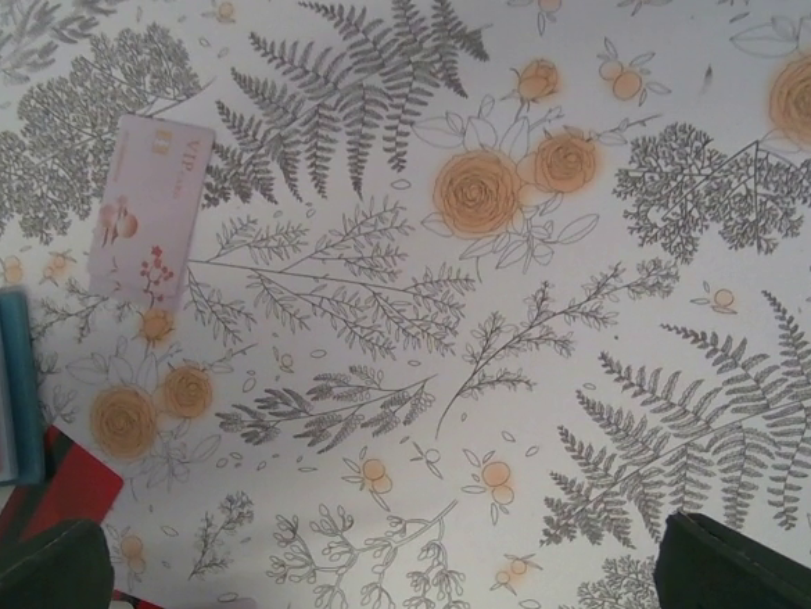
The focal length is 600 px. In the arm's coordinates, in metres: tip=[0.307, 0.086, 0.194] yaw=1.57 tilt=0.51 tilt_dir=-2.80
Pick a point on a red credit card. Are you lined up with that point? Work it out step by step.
Red credit card: at (78, 493)
Going straight down, the gripper lands at: (468, 424)
Gap right in the image ≈ -0.207 m
Gap up in the image ≈ -0.040 m
Image right, in the arm's axes = (cos(yaw), sin(yaw)) = (cos(1.57), sin(1.57)) = (0.001, 1.000)
Image up, in the arm's axes = (-sin(yaw), cos(yaw)) = (-1.000, 0.001)
Move = gap right × image right + gap up × image up = -0.207 × (0.001, 1.000) + (-0.040) × (-1.000, 0.001) = (0.040, -0.207) m
Target = tip + move = (0.307, 0.086) + (0.040, -0.207) = (0.347, -0.121) m
Distance to move = √(0.040² + (-0.207)²) = 0.211 m
Lined up (within 0.02 m)? 0.211 ≥ 0.02, so no
